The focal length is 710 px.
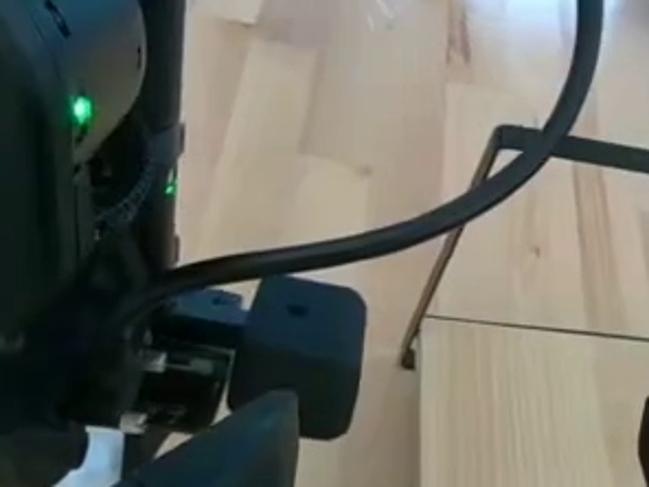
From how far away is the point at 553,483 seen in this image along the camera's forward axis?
12.25 inches

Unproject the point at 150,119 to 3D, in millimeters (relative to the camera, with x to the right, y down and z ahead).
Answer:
(-44, -32, 194)

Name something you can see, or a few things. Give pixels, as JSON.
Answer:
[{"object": "black cable", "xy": [424, 224]}]

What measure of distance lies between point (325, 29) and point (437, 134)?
0.398ft

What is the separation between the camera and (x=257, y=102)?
0.492m

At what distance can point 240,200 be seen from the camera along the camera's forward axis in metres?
0.443

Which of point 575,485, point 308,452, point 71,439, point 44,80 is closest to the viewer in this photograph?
point 44,80

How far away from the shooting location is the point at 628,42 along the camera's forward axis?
0.588m

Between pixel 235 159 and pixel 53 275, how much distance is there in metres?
0.336

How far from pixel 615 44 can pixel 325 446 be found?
1.399ft

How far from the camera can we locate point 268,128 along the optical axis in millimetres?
479

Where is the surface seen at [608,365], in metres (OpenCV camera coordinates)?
(0.147, 0.063, 0.350)

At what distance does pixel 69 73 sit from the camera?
0.395ft

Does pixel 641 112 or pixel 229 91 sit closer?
pixel 229 91

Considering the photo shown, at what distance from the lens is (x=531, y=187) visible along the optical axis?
0.479 meters

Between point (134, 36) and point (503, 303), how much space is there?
12.35 inches

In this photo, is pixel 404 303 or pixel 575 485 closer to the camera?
pixel 575 485

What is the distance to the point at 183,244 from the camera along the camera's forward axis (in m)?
0.418
